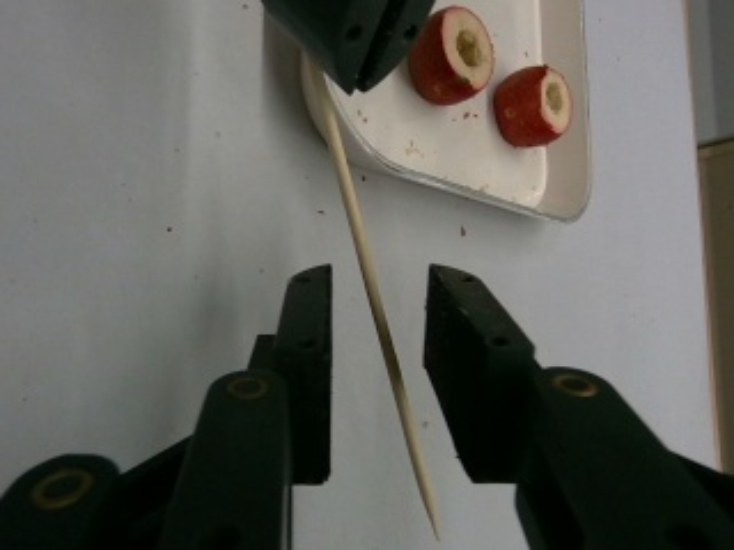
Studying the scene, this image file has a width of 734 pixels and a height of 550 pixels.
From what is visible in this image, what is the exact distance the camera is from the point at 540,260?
0.22m

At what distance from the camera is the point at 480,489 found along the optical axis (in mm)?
181

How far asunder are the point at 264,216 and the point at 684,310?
1.079ft

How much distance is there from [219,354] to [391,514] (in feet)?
0.25

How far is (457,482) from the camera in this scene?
173 millimetres

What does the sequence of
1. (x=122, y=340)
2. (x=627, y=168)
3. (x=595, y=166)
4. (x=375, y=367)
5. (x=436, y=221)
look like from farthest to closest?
1. (x=627, y=168)
2. (x=595, y=166)
3. (x=436, y=221)
4. (x=375, y=367)
5. (x=122, y=340)

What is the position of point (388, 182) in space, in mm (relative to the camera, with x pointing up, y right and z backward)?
(30, 7, -163)

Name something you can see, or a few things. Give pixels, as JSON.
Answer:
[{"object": "skewer", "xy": [393, 370]}]

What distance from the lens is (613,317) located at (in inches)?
10.66

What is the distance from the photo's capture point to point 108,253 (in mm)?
102

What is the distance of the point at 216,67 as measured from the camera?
0.12 meters

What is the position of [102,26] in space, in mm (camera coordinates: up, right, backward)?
(55, -58, -105)

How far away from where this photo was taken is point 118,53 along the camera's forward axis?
107 millimetres

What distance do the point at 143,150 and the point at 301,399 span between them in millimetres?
73

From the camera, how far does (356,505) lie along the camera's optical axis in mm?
142

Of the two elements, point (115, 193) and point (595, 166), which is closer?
point (115, 193)

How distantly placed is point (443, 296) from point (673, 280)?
1.028ft

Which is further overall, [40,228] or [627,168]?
[627,168]
